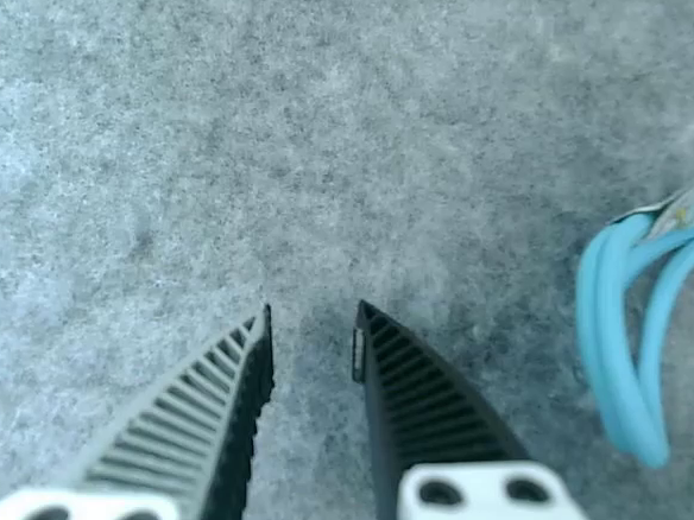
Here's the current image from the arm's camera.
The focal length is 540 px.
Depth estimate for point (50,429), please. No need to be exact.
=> about 0.15 metres
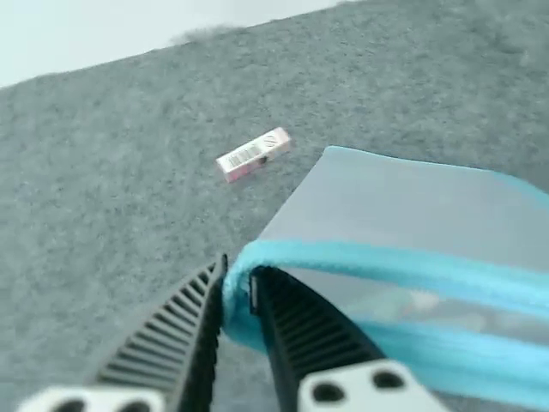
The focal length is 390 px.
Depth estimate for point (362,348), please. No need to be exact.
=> about 0.08 metres
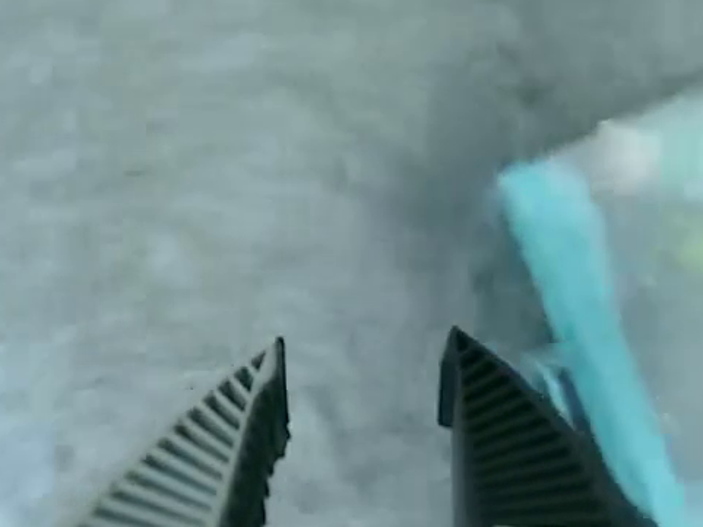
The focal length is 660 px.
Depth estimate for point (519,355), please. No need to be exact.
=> about 0.21 metres
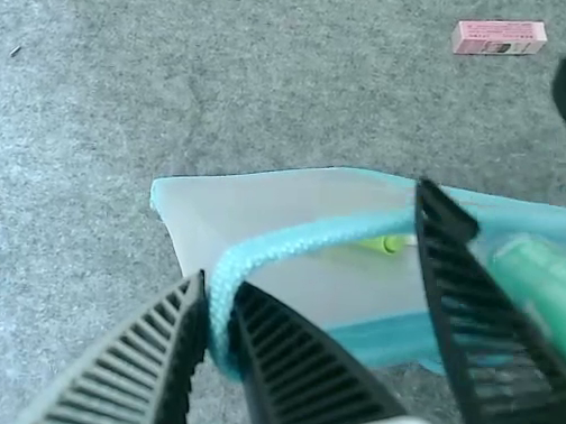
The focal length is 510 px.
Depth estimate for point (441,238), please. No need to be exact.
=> about 0.11 metres
